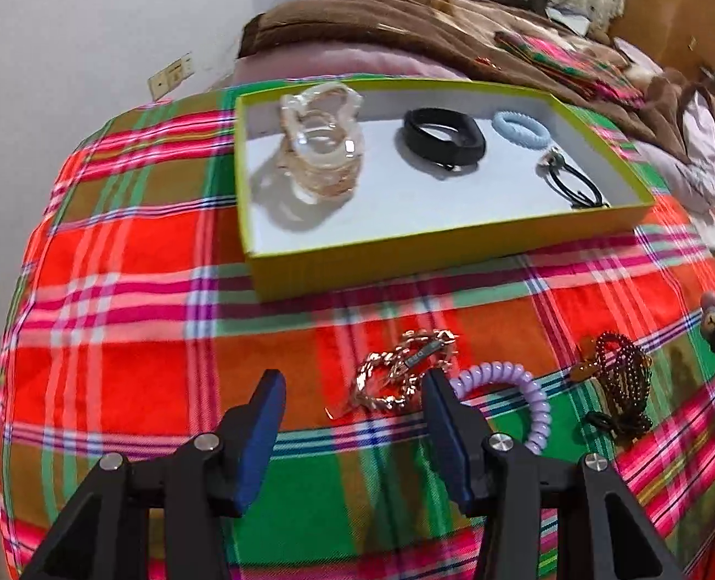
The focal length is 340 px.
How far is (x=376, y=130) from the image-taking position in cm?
22.5

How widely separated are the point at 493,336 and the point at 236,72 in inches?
19.81

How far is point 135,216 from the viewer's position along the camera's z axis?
0.167 m

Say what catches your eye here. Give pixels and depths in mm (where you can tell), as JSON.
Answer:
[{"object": "black band", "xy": [442, 143]}, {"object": "gold chain bracelet", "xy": [401, 371]}, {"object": "dark red bead bracelet", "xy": [623, 379]}, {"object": "blue coil tie", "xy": [519, 124]}, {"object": "purple coil hair tie", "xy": [513, 387]}, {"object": "yellow box", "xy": [412, 256], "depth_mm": 143}]

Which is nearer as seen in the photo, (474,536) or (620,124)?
(474,536)

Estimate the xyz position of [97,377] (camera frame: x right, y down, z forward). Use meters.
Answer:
(-0.117, 0.040, 0.115)

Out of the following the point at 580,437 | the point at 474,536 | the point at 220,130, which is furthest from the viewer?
the point at 220,130

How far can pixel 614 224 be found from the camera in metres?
0.177

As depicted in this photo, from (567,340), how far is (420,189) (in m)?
0.119

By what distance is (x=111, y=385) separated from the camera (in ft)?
0.378

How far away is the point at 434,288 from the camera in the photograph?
15.6 cm

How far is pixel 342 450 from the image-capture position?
0.381 feet

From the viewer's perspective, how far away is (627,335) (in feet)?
0.489

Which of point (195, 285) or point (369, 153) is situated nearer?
point (195, 285)

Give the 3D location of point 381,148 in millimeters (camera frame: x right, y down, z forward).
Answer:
(16, -95, 213)

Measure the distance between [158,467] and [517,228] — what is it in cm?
16.8

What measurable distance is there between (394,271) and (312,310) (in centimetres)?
4.0

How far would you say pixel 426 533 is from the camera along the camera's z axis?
10.0 centimetres
